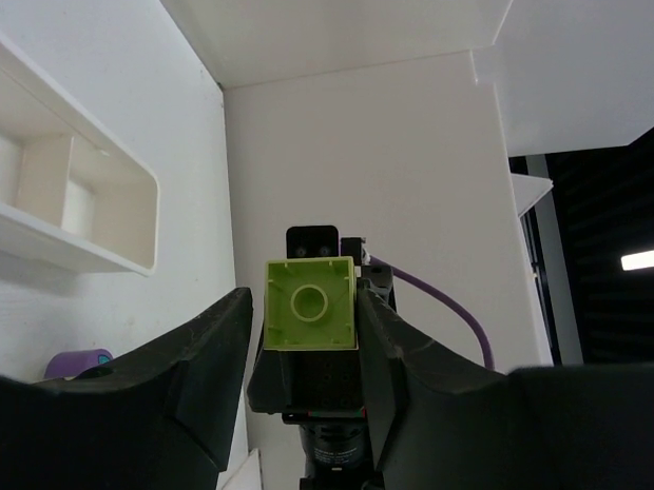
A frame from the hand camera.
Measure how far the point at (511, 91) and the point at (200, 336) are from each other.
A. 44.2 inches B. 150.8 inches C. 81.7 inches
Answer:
A
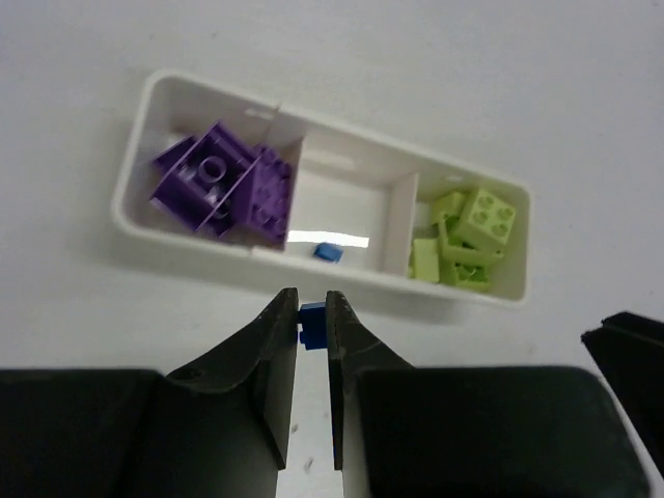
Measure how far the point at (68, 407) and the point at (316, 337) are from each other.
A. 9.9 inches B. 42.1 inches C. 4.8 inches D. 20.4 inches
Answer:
C
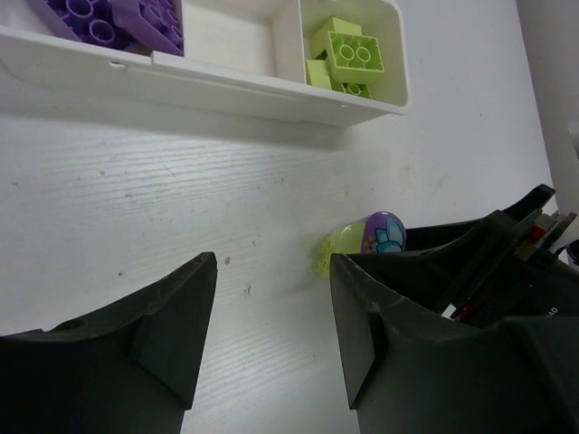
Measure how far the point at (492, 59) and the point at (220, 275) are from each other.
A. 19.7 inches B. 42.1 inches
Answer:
A
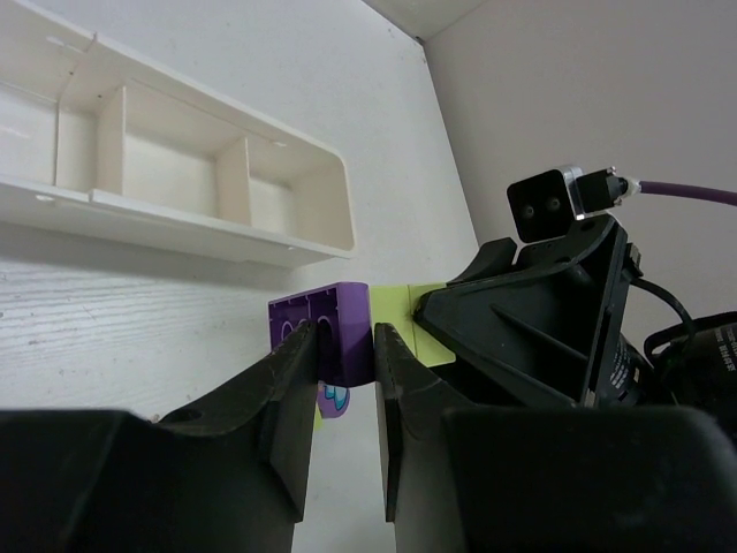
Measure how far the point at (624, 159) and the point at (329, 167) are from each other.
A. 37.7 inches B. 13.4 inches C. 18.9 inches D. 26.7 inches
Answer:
C
